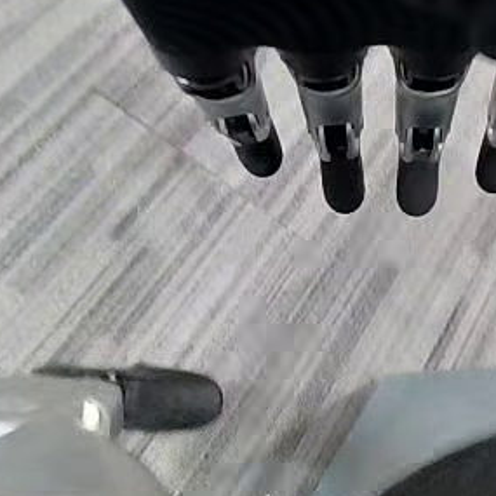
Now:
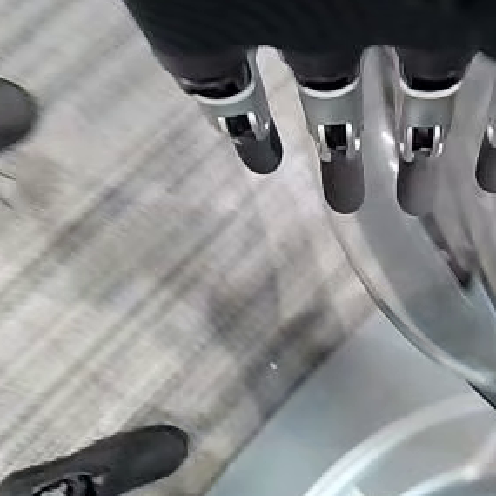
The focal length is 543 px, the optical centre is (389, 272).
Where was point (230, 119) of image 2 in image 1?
on the gripper
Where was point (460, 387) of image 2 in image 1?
hidden
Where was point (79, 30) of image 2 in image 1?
[4, 215]
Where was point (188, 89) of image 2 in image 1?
on the gripper
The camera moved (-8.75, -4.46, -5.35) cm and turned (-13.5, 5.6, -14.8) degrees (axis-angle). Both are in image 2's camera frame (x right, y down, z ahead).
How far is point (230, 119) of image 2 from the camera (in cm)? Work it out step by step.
In image 1: it moves with the camera, so can't triangulate
Estimated depth ~ 13.7 cm
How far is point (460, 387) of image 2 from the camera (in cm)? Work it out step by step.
In image 1: hidden, so can't triangulate
Estimated depth ~ 47.6 cm
